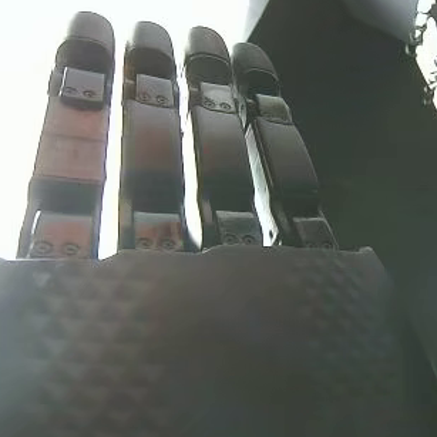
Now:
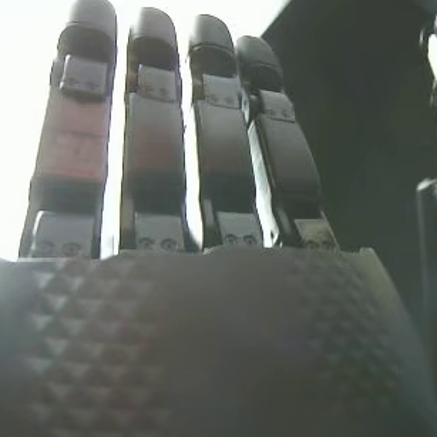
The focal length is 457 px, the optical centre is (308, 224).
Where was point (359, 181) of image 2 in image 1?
[344, 192]
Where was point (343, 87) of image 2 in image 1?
[311, 108]
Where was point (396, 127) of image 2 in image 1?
[368, 135]
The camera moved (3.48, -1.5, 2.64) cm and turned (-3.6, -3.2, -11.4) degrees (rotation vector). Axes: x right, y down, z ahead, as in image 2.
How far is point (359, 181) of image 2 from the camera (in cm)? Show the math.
Same point in image 1: (344, 192)
Lens distortion: small
Without the rotation = (344, 192) rotated by (3.6, 3.2, 11.4) degrees = (379, 173)
Parallax in x = 379 - 359 = 20 px
Pixels from centre = 379 - 308 = 71 px
Depth = (focal length * move right - pixels from centre * move ahead) / parallax = (457 * 3.48 - 71 * 2.64) / 20 = (1590.36 - 187.44) / 20 = 1402.92 / 20 = 70.1 cm
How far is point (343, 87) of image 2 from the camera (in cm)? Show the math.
Same point in image 1: (311, 108)
Lens distortion: small
Without the rotation = (311, 108) rotated by (3.6, 3.2, 11.4) degrees = (363, 82)
Parallax in x = 363 - 343 = 20 px
Pixels from centre = 363 - 308 = 55 px
Depth = (focal length * move right - pixels from centre * move ahead) / parallax = (457 * 3.48 - 55 * 2.64) / 20 = (1590.36 - 145.2) / 20 = 1445.16 / 20 = 72.3 cm
